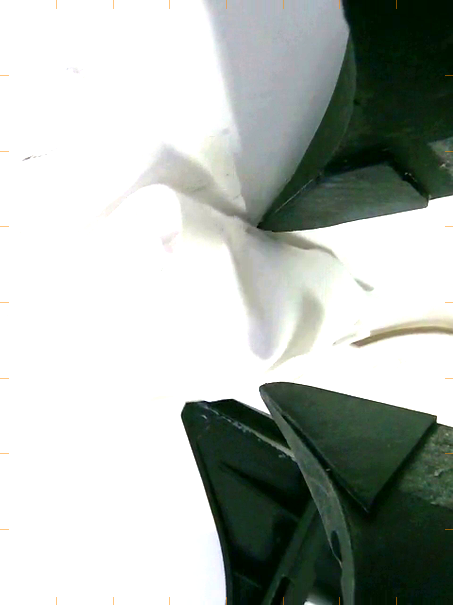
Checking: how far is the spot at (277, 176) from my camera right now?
The camera is separated from the spot at (277, 176) by 12.9 centimeters.

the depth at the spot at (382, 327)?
The depth of the spot at (382, 327) is 27.4 centimeters.

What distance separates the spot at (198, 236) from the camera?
Along the camera's viewing axis, the spot at (198, 236) is 11.7 centimeters out.

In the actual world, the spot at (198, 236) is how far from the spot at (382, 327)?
The 3D distance between the spot at (198, 236) and the spot at (382, 327) comes to 20.5 centimeters.

